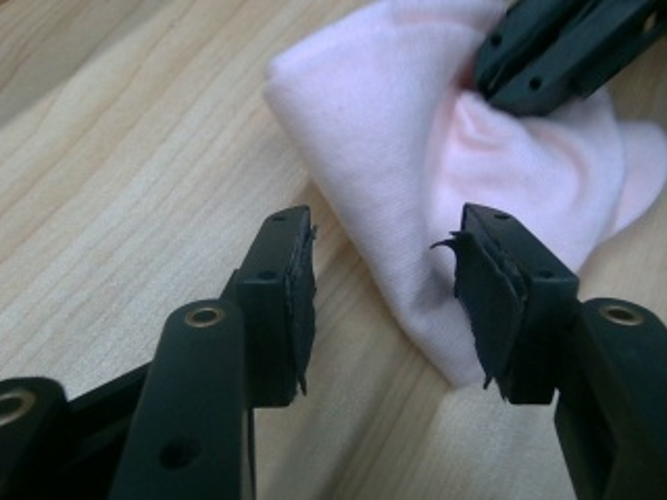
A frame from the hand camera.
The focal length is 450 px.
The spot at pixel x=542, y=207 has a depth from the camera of 104 mm.
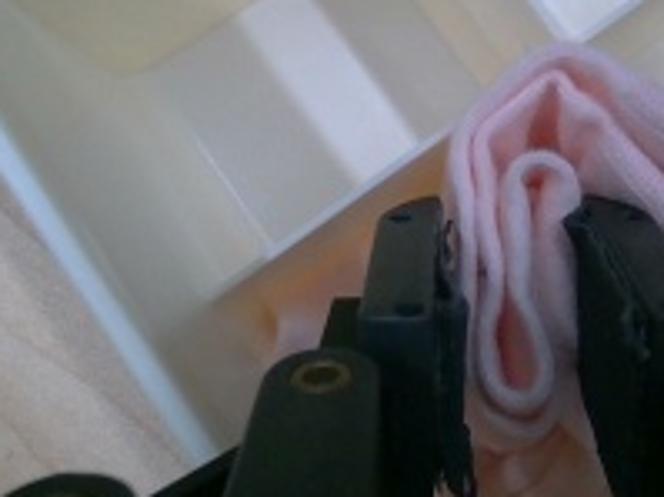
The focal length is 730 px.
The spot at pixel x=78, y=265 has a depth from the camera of 76 mm.
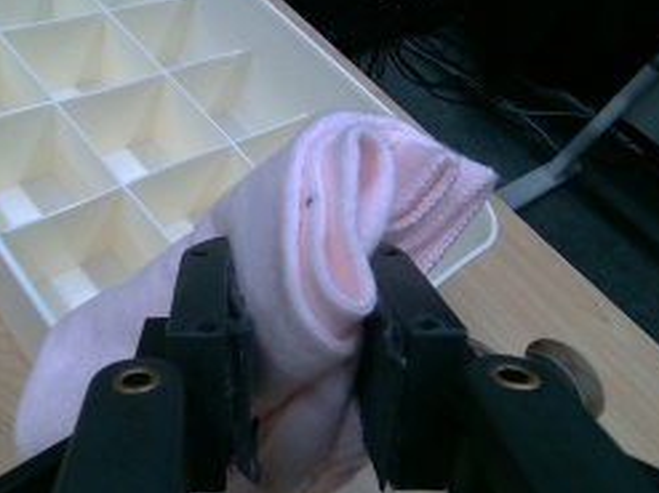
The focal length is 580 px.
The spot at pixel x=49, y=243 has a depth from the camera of 228 mm.
